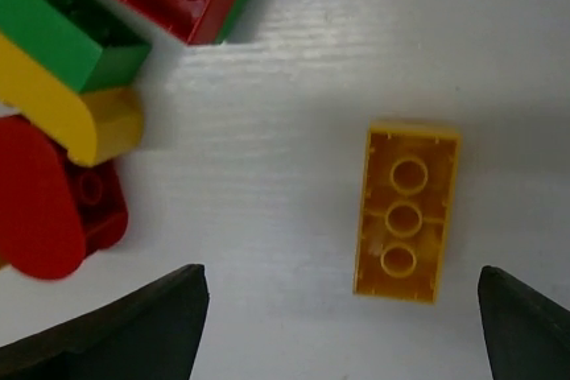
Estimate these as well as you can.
To start with the leftmost of the two items in the image, which should the arm pick up, the red lego seen at (52, 211) or the yellow lego seen at (412, 158)? -> the red lego
If the yellow lego seen at (412, 158) tows the red lego seen at (52, 211) behind it, which way is the pair heading in the image, left or right? -> right
